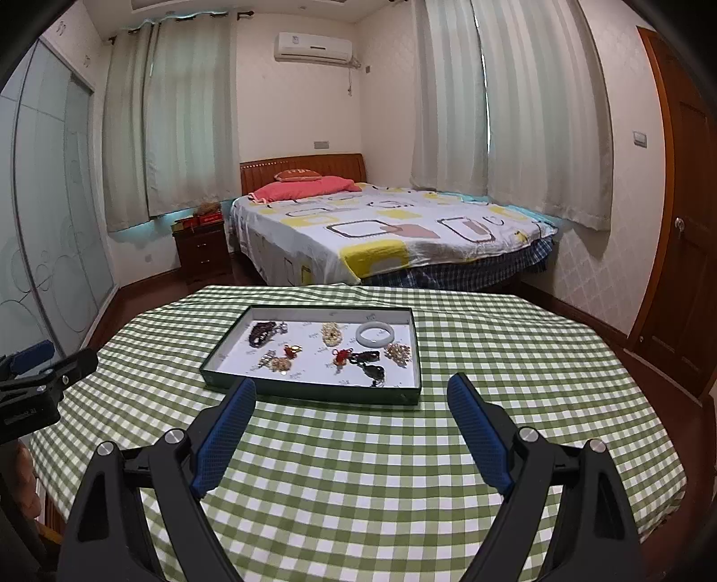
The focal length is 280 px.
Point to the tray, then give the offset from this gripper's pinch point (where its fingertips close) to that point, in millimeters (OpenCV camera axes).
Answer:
(314, 391), offset (-48, 75, 223)

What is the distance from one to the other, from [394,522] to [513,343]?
381 mm

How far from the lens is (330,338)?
0.48 metres

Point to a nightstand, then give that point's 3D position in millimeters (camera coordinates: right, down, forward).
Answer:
(202, 253), at (-1243, -452, 2058)

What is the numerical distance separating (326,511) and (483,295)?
0.63m

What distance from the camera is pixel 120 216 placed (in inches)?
67.31

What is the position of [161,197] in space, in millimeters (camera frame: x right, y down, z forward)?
(-1650, -962, 1858)

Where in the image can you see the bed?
(381, 233)

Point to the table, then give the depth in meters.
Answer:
(403, 470), 0.263 meters

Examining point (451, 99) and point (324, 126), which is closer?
point (451, 99)

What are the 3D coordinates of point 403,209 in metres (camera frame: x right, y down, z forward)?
(0.281, -0.502, 1.338)

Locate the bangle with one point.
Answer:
(375, 334)

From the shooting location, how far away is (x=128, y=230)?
73.31 inches

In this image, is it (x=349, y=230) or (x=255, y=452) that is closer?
(x=255, y=452)

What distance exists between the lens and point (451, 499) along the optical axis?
0.723ft

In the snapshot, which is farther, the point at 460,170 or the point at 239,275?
the point at 239,275

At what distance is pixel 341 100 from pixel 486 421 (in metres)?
3.31

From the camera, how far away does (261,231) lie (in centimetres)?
139.7

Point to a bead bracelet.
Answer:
(262,334)

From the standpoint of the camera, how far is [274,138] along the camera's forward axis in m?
2.29

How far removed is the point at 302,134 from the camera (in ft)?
7.93

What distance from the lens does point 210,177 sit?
2063 millimetres

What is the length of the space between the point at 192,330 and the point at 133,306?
192.9 centimetres
